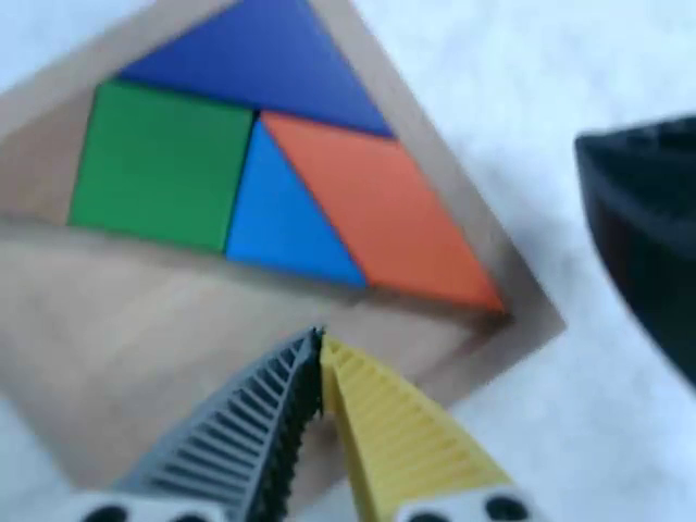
camera range to the tray located at (x=522, y=315)	12.0 cm
the tray located at (x=522, y=315) ↔ pixel (x=45, y=100) distance	12.7 cm
Distance (pixel (x=211, y=62), pixel (x=278, y=179))	3.2 cm
pixel (x=510, y=104) ↔ pixel (x=45, y=209) distance	11.9 cm
pixel (x=45, y=100) distance from viewpoint	11.9 cm
depth reading for pixel (x=278, y=179)	11.7 cm
